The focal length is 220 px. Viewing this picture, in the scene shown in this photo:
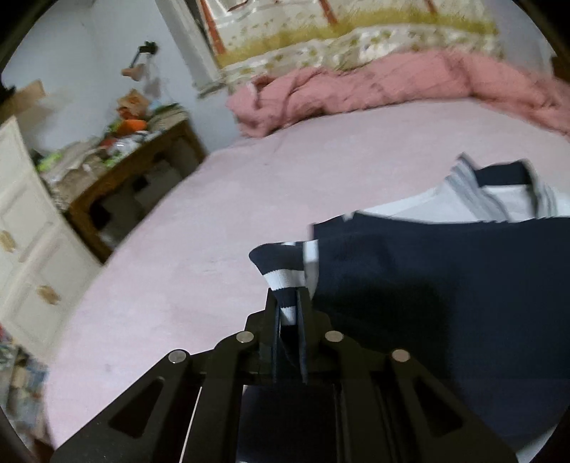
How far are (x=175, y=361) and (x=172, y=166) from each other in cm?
153.8

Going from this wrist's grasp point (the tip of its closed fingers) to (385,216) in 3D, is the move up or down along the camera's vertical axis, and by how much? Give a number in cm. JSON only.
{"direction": "up", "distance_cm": 5.7}

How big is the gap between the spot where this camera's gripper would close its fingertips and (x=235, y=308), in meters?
0.091

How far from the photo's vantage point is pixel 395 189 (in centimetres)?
24.7

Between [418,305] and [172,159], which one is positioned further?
[172,159]

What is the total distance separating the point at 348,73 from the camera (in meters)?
0.668

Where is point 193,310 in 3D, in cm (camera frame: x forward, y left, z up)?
(21.7, 9.7, -8.0)

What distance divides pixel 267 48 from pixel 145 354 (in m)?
1.135

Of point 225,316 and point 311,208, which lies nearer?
point 225,316

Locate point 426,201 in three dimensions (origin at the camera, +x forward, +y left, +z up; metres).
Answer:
(0.204, -0.161, 0.039)

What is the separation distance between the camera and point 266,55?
744 mm

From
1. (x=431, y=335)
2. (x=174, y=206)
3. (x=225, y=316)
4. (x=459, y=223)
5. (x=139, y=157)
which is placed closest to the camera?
(x=431, y=335)

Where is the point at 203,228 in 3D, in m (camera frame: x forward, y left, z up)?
(0.351, 0.134, 0.015)

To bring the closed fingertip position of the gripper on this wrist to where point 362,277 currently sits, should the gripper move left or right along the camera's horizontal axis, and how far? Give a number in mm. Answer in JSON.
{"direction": "right", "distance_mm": 59}

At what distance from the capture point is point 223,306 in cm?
20.9

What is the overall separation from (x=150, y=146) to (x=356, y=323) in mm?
1241

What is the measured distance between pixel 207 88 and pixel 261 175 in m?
1.053

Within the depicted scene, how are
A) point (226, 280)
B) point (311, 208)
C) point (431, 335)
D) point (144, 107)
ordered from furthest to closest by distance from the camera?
1. point (144, 107)
2. point (311, 208)
3. point (226, 280)
4. point (431, 335)

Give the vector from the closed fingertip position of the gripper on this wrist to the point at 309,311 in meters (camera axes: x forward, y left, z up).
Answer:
(-0.041, -0.012, 0.003)

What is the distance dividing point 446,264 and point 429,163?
209mm

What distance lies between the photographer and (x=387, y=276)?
0.482 feet

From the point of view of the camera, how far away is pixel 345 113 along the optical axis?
0.628 m

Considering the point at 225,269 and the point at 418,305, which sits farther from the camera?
the point at 225,269

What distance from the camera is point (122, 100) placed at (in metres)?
0.915

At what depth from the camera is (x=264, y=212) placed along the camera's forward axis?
1.046 feet

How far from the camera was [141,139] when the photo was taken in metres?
0.943

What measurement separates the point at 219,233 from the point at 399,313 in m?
0.264
